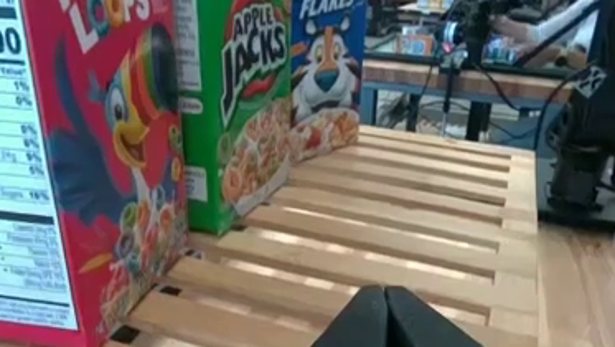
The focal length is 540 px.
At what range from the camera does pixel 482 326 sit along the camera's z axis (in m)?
0.17

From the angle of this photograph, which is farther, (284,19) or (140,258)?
(284,19)

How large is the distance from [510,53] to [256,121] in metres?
1.64

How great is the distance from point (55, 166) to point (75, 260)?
0.03 metres

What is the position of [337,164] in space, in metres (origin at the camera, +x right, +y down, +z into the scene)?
(0.017, -0.005, 0.306)

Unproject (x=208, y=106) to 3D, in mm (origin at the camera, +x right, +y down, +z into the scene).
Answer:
(-35, -24, 197)

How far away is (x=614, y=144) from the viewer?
1.913 feet

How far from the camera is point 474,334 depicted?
16.6 cm

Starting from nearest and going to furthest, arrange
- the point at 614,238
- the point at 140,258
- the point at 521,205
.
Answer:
the point at 140,258
the point at 521,205
the point at 614,238

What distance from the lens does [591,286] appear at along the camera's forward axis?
506 mm

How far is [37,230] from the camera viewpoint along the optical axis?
0.14 meters

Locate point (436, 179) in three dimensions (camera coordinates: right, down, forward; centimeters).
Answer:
(7.3, 0.3, 29.8)

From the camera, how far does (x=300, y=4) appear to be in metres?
0.26

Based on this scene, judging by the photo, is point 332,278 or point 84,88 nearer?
point 84,88

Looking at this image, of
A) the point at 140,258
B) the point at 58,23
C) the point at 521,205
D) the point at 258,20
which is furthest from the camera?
the point at 521,205

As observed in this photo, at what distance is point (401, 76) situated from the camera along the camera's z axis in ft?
5.46

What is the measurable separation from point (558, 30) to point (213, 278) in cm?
181.1

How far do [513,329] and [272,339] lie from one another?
0.08 meters

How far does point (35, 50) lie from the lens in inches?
4.82

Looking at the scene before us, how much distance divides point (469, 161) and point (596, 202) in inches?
15.51

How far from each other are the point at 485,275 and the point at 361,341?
0.483 feet

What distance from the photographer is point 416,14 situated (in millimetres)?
1788

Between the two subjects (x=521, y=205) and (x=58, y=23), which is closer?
(x=58, y=23)
